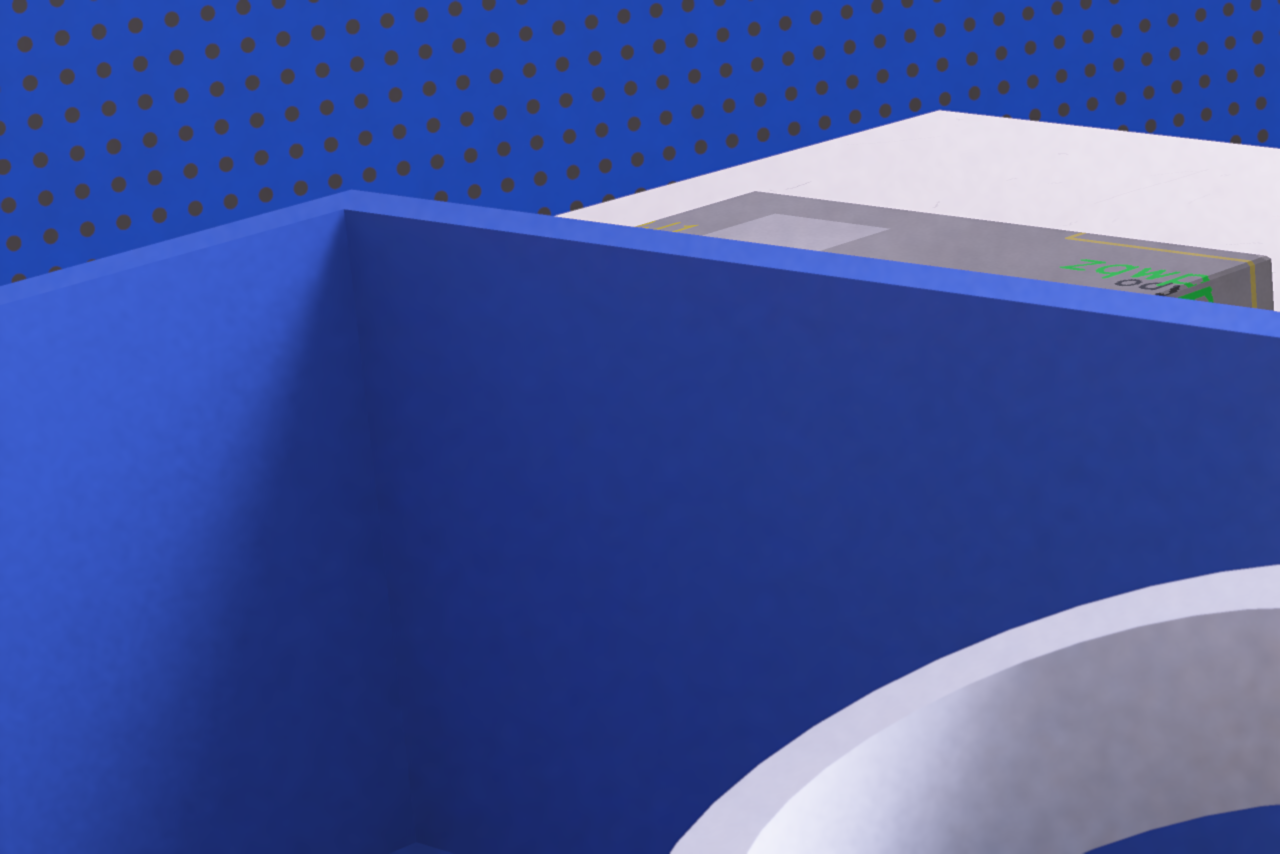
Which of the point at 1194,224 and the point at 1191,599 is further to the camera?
the point at 1194,224

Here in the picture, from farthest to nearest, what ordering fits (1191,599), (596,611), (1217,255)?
1. (1217,255)
2. (596,611)
3. (1191,599)

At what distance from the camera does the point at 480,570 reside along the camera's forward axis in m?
0.69

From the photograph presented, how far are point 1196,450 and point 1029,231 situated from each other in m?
0.33

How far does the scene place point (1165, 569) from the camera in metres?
0.57

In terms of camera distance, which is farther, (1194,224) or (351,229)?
(1194,224)

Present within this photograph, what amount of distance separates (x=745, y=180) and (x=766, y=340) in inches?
25.38

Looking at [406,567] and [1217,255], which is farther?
[1217,255]

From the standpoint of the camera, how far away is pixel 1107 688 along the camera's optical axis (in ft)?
1.45

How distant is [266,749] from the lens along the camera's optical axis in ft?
2.27

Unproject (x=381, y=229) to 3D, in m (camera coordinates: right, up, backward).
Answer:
(-0.044, 0.034, -0.684)

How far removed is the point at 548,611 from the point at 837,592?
0.230 ft

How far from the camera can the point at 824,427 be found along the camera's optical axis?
0.62 meters

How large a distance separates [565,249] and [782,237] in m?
0.26

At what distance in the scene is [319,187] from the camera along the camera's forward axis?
4.20 meters

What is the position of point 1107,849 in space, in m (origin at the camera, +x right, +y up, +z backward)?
(0.070, -0.063, -0.597)

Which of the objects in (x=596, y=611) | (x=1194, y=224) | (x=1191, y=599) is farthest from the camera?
(x=1194, y=224)

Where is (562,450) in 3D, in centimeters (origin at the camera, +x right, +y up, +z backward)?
(-1.3, -0.4, -66.4)

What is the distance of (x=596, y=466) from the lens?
0.66 m

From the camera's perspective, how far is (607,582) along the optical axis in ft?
2.18

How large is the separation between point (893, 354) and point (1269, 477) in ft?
0.23

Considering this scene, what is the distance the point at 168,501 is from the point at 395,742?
71mm

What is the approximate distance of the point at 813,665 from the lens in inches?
24.94
